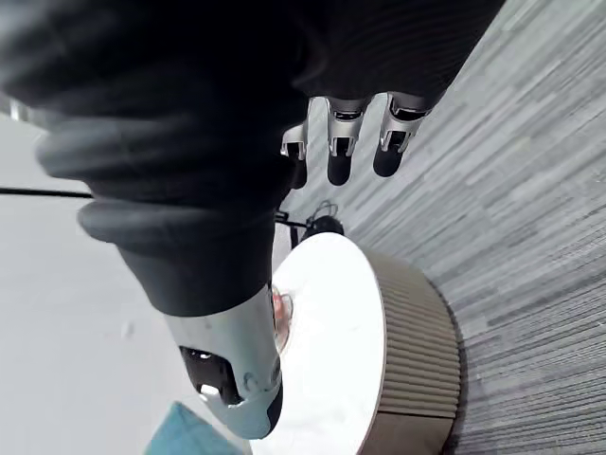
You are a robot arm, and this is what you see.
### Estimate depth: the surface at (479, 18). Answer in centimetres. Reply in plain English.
In camera coordinates, the surface at (479, 18) has a depth of 7.4 cm.

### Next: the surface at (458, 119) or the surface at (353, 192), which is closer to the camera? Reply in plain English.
Looking at the surface at (458, 119) and the surface at (353, 192), the camera sits closer to the surface at (458, 119).

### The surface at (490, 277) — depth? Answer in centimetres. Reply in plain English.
Along the camera's viewing axis, the surface at (490, 277) is 68.8 cm out.

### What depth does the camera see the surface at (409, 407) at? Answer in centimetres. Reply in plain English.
The surface at (409, 407) lies at roughly 53.5 cm from the camera.

